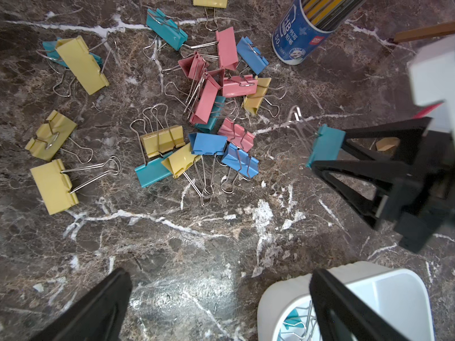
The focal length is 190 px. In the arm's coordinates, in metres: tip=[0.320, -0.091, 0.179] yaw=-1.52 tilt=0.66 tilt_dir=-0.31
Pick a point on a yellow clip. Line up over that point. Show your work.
Yellow clip: at (71, 49)
Spot straight below the gripper: (187, 228)
Error right in the image ≈ -0.125 m
Error up in the image ≈ 0.179 m
Image right, in the arm's axes = (cos(yaw), sin(yaw)) = (cos(-1.52), sin(-1.52)) = (0.051, -0.999)
Image up, in the arm's axes = (-sin(yaw), cos(yaw)) = (0.999, 0.051)
Move = error right × image right + error up × image up = -0.125 × (0.051, -0.999) + 0.179 × (0.999, 0.051) = (0.172, 0.134) m
Target = tip + move = (0.320, -0.091) + (0.172, 0.134) = (0.492, 0.043) m
Length of the move = √(0.172² + 0.134²) = 0.218 m
Lined up before the move (within 0.02 m)? 0.218 ≥ 0.02, so no
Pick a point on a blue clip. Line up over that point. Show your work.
Blue clip: at (248, 51)
Spot straight below the gripper: (187, 228)
Error right in the image ≈ 0.082 m
Error up in the image ≈ 0.239 m
Image right, in the arm's axes = (cos(yaw), sin(yaw)) = (cos(-1.52), sin(-1.52)) = (0.051, -0.999)
Image up, in the arm's axes = (-sin(yaw), cos(yaw)) = (0.999, 0.051)
Move = error right × image right + error up × image up = 0.082 × (0.051, -0.999) + 0.239 × (0.999, 0.051) = (0.243, -0.070) m
Target = tip + move = (0.320, -0.091) + (0.243, -0.070) = (0.563, -0.161) m
Length of the move = √(0.243² + (-0.070)²) = 0.253 m
Lined up before the move (within 0.02 m)? 0.253 ≥ 0.02, so no
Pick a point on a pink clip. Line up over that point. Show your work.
Pink clip: at (227, 50)
Spot straight below the gripper: (187, 228)
Error right in the image ≈ 0.050 m
Error up in the image ≈ 0.233 m
Image right, in the arm's axes = (cos(yaw), sin(yaw)) = (cos(-1.52), sin(-1.52)) = (0.051, -0.999)
Image up, in the arm's axes = (-sin(yaw), cos(yaw)) = (0.999, 0.051)
Move = error right × image right + error up × image up = 0.050 × (0.051, -0.999) + 0.233 × (0.999, 0.051) = (0.235, -0.038) m
Target = tip + move = (0.320, -0.091) + (0.235, -0.038) = (0.555, -0.129) m
Length of the move = √(0.235² + (-0.038)²) = 0.238 m
Lined up before the move (within 0.02 m)? 0.238 ≥ 0.02, so no
